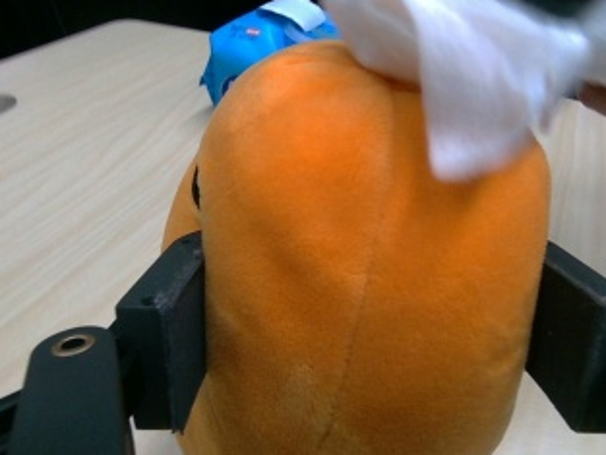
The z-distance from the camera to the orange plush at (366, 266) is 0.07 m.
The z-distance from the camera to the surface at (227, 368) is 0.08 m.
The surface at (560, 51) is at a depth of 0.07 m.
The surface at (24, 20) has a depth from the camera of 1.48 m.
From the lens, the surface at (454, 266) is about 0.07 m away.
